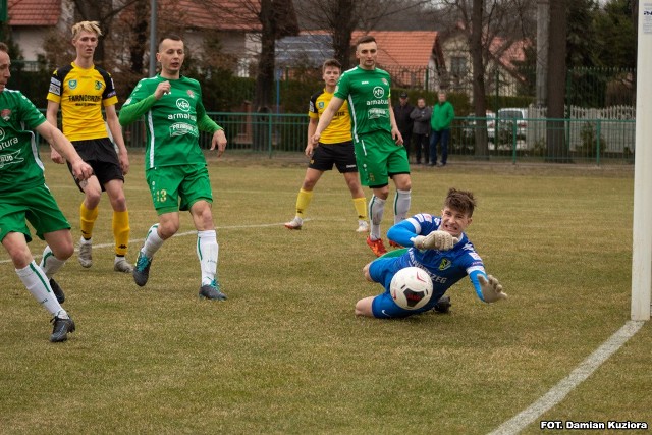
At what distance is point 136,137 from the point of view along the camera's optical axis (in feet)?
109

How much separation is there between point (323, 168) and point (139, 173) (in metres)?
12.9

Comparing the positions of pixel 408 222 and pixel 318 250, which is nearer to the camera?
pixel 408 222

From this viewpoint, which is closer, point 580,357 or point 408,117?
point 580,357

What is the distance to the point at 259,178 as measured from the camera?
2559 cm

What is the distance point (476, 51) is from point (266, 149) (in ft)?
26.6

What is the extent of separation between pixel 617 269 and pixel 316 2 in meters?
27.8

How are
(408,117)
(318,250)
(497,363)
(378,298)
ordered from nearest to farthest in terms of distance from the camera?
(497,363) → (378,298) → (318,250) → (408,117)

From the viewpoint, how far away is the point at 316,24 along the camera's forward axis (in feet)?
127

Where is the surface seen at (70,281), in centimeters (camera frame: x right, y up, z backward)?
(-220, -55, -959)

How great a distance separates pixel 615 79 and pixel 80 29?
1102 inches

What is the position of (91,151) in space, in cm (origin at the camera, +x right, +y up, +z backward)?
(-220, 62, -1040)

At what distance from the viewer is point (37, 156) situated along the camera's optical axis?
24.5 ft

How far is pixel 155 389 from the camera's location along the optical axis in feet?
19.0

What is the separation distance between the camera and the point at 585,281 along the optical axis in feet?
32.6

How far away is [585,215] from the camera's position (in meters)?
17.2

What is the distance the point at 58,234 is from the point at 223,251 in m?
4.63

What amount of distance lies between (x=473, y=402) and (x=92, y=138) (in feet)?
19.6

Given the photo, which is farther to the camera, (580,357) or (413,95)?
(413,95)

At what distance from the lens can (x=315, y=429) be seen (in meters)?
5.07

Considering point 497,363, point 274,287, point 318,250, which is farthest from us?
point 318,250

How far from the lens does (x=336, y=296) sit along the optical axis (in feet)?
29.1

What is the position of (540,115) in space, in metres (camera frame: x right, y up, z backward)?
(6.80, 3.23, -35.19)
